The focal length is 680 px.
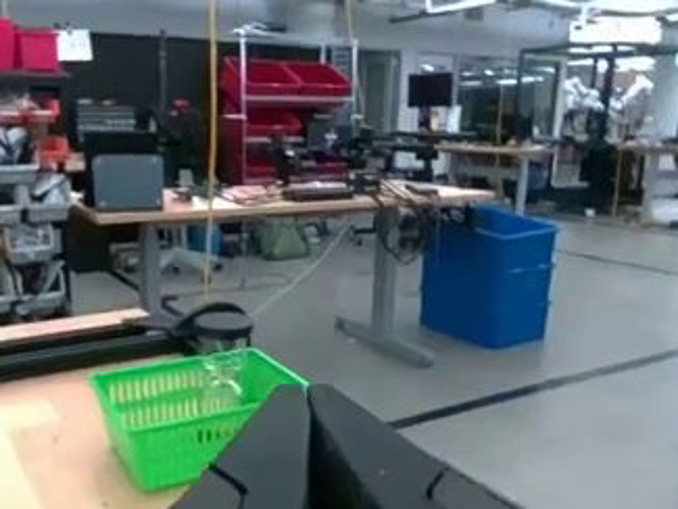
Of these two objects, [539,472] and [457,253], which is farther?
[457,253]

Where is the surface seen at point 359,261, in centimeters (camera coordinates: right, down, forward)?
(12.7, 5.8, 492.2)

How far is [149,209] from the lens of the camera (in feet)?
7.369

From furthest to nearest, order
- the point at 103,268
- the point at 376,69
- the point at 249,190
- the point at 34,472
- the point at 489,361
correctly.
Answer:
1. the point at 376,69
2. the point at 103,268
3. the point at 489,361
4. the point at 249,190
5. the point at 34,472

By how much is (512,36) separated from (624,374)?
11.878ft

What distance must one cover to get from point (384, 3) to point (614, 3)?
1.874 metres

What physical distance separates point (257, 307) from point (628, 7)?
4.120 m

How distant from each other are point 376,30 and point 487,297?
301.6 cm

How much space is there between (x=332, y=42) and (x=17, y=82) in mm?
3725

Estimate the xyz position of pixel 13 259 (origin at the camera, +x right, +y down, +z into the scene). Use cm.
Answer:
(-107.2, 1.4, 209.0)

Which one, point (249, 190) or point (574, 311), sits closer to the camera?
point (249, 190)

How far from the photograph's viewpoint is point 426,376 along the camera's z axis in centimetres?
298.2

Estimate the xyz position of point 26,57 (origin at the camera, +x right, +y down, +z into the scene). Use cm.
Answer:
(-99.2, -62.8, 204.4)

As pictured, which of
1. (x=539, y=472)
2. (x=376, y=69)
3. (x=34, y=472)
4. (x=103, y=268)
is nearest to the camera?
(x=34, y=472)

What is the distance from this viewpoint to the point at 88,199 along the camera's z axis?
7.261 feet

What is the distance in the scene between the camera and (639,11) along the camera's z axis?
5.862 m

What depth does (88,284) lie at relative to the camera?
356.7 cm

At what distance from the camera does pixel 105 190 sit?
2178 millimetres

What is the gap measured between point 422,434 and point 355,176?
49.43 inches

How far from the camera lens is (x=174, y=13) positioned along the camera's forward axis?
16.358ft

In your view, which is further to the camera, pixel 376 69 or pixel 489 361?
pixel 376 69

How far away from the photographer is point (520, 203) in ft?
19.851

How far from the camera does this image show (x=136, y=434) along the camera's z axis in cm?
44.1
